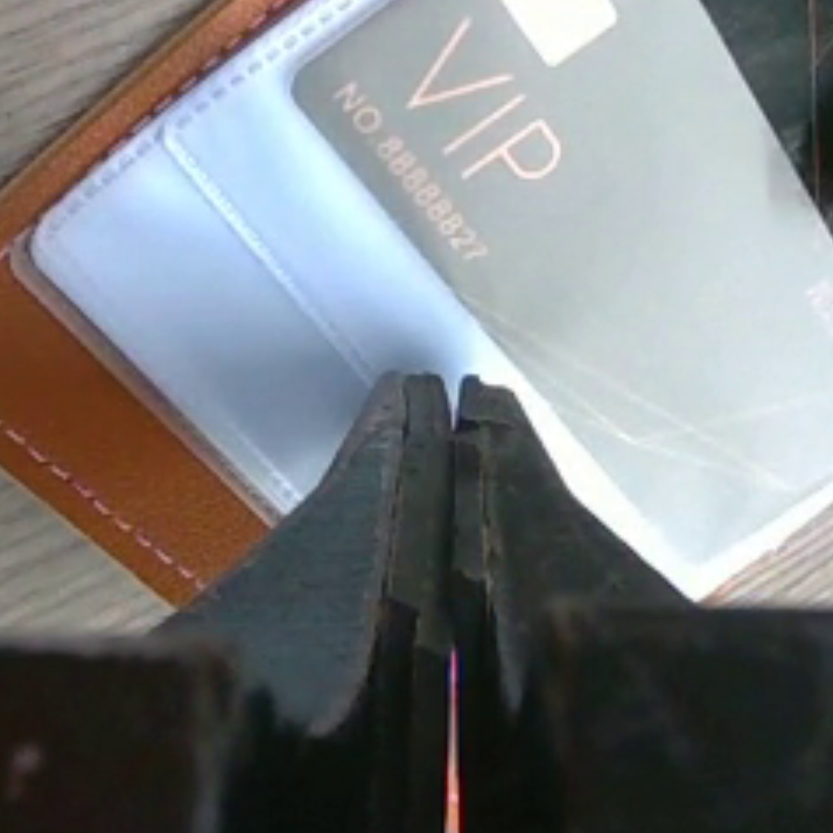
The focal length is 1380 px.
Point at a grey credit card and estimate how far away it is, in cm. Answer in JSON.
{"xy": [547, 113], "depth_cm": 13.8}
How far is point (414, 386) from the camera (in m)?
0.141
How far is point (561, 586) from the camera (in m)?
0.088
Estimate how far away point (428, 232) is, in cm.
14.1
